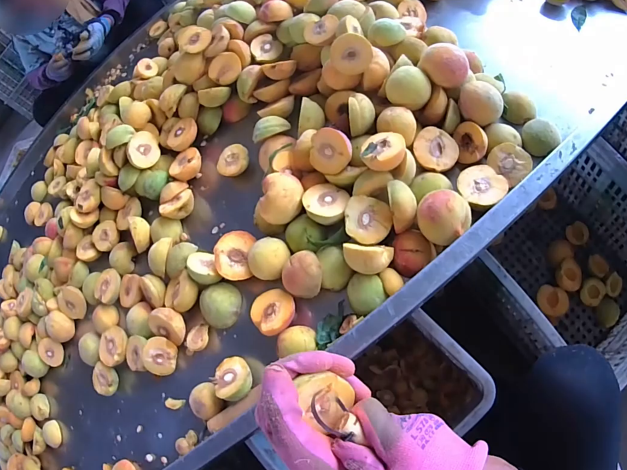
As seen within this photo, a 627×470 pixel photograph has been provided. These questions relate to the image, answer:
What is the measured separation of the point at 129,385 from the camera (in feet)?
1.749

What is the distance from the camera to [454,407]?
23.63 inches

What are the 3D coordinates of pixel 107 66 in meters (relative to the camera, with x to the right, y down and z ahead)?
(-0.615, -0.510, 0.904)

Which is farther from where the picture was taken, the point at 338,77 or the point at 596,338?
the point at 596,338

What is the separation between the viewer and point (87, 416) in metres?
0.532

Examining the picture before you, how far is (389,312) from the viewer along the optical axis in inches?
14.99

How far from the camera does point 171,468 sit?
0.396m

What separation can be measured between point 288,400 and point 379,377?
46.7 cm

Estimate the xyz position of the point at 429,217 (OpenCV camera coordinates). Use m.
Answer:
(0.128, -0.020, 0.399)

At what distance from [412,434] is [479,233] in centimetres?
22.5

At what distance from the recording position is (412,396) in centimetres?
63.3

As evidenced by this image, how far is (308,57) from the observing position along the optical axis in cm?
57.7

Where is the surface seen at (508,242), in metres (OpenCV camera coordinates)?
(0.443, 0.012, 0.767)

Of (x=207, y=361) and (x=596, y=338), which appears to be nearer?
(x=207, y=361)

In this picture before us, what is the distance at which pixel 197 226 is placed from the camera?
1.983 ft

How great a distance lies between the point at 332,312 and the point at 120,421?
414 mm

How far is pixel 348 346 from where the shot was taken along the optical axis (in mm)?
379

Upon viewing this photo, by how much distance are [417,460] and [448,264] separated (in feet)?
0.680

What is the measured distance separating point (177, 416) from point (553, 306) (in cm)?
73.1

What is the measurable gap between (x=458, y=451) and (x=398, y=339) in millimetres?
465
